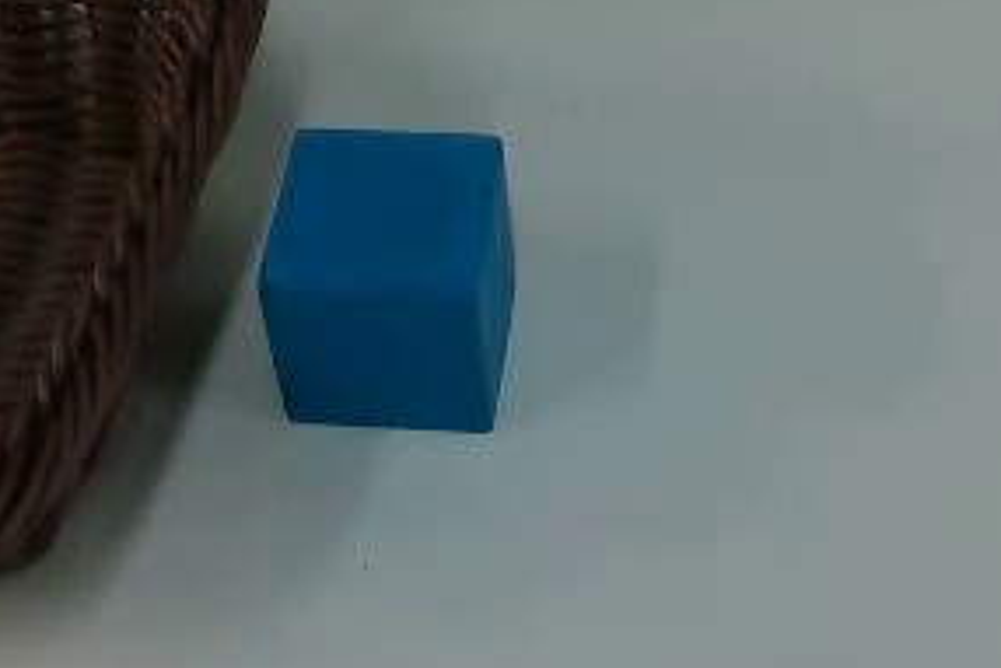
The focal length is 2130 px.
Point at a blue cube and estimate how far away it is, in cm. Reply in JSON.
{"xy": [390, 229], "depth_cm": 47.1}
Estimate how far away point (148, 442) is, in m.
0.499
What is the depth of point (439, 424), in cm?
49.6
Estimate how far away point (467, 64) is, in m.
0.576
